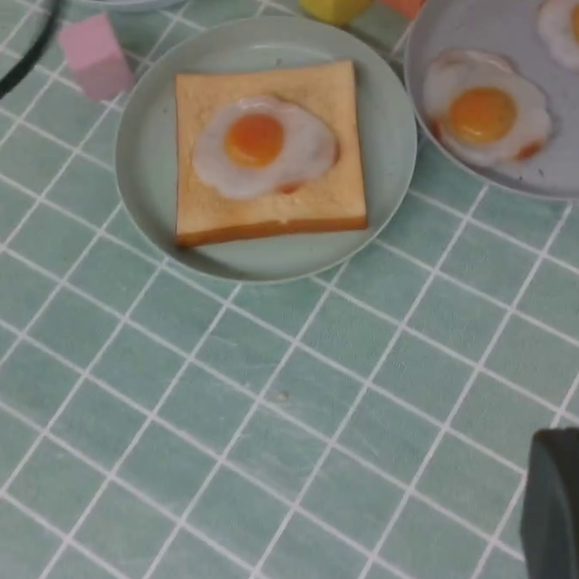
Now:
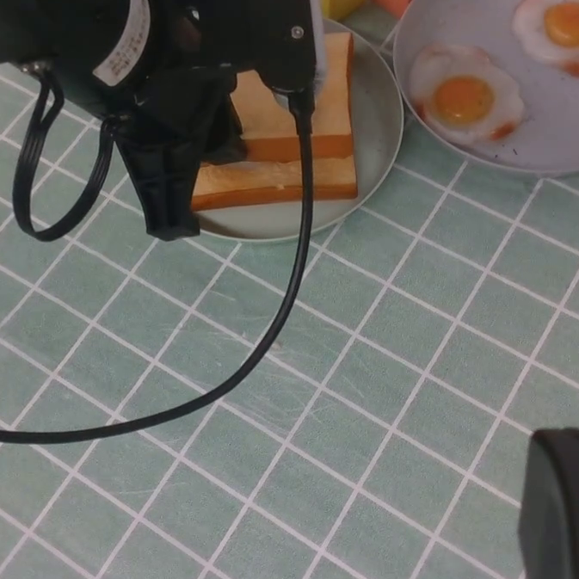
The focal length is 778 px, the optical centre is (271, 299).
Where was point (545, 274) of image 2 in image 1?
[575, 312]
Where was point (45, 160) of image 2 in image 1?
[30, 192]
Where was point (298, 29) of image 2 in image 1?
moved
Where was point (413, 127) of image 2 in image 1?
[427, 148]
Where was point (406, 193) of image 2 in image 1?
[422, 222]
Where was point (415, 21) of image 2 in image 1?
[428, 25]
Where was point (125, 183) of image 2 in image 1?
[116, 216]
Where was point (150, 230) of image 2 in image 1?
moved
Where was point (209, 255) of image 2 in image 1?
[208, 296]
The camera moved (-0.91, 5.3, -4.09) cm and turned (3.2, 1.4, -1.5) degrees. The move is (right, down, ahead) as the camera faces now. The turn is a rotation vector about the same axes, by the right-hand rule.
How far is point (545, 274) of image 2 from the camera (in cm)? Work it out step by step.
In image 1: (575, 312)
Lens distortion: small
Corrected for the turn = (575, 312) rotated by (-3.2, -1.4, 1.5) degrees = (553, 363)
Disparity in y = 363 - 274 = 89 px
Pixels from centre = 363 - 299 = 64 px
Depth = (focal length * move down - pixels from centre * move ahead) / disparity = (778 * 5.3 - 64 * (-4.09)) / 89 = (4123.4 - (-261.76)) / 89 = 4385.16 / 89 = 49.3 cm
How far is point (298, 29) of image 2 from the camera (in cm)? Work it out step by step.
In image 1: it moved, so can't triangulate
Depth by eye ≈ 34.8 cm
